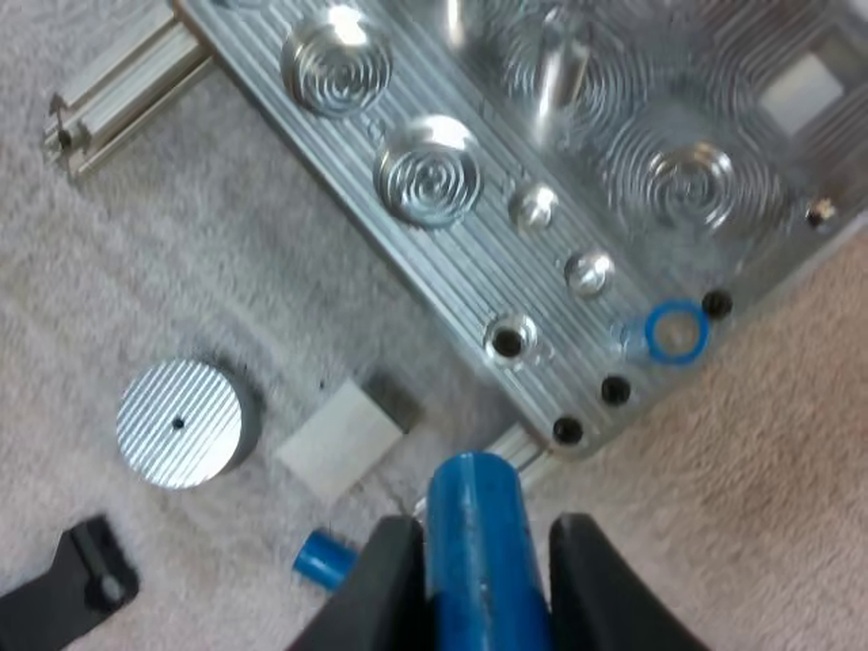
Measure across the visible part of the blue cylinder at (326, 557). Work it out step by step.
Physical span ≈ 1.9 cm
Edges: (311, 581), (337, 541)
Span in the image = √((337 - 311)² + (581 - 541)²) = 48 px
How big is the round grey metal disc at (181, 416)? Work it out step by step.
Physical span ≈ 5.0 cm
Edges: (181, 360), (181, 487)
Span in the image = 487 - 360 = 127 px
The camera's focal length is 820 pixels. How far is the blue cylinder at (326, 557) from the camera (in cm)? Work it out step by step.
Depth = focal length · physical span / span in the image = 820 · 1.9 / 48 = 32.5 cm
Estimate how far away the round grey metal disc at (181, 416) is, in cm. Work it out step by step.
Depth = focal length · physical span / span in the image = 820 · 5.0 / 127 = 32.3 cm
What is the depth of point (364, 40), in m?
0.30
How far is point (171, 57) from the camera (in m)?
0.34
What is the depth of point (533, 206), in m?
0.29
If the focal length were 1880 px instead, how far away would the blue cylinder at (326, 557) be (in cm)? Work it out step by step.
Depth = focal length · physical span / span in the image = 1880 · 1.9 / 48 = 74.4 cm
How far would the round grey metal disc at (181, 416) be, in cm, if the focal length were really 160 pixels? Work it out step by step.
Depth = focal length · physical span / span in the image = 160 · 5.0 / 127 = 6.3 cm
